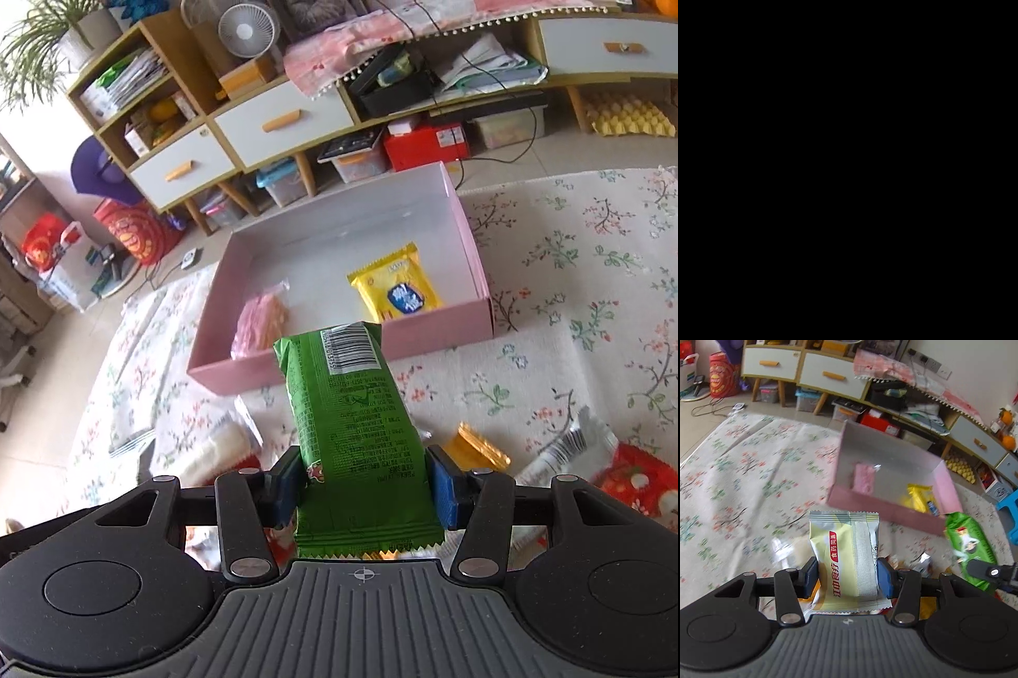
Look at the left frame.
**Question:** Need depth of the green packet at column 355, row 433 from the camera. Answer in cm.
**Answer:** Approx. 12 centimeters.

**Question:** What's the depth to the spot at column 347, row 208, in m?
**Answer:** Approx. 0.41 meters.

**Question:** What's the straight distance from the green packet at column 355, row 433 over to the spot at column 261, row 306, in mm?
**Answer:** Approx. 253 millimeters.

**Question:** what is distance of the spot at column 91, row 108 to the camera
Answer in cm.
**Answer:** Approx. 93 centimeters.

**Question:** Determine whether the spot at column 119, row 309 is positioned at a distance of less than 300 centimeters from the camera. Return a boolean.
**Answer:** True

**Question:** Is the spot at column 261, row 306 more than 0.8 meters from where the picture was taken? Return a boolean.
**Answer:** False

